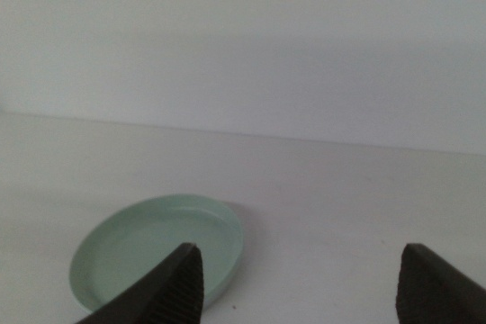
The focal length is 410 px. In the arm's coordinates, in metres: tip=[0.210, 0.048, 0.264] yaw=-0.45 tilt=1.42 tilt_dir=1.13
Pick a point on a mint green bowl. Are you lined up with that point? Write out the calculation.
Mint green bowl: at (129, 243)
Where the gripper would land if lowered vertically: below the image
Gap right in the image ~ -0.212 m
Gap up in the image ~ 0.301 m
Image right, in the arm's axes = (cos(yaw), sin(yaw)) = (cos(-0.45), sin(-0.45)) = (0.900, -0.435)
Image up, in the arm's axes = (-sin(yaw), cos(yaw)) = (0.435, 0.900)
Move = gap right * image right + gap up * image up = -0.212 * (0.900, -0.435) + 0.301 * (0.435, 0.900) = (-0.060, 0.363) m
New position = tip + move = (0.210, 0.048) + (-0.060, 0.363) = (0.150, 0.411) m
Length of the move = sqrt((-0.060)**2 + 0.363**2) = 0.368 m
Lined up (within 0.02 m)? 0.368 >= 0.02, so no
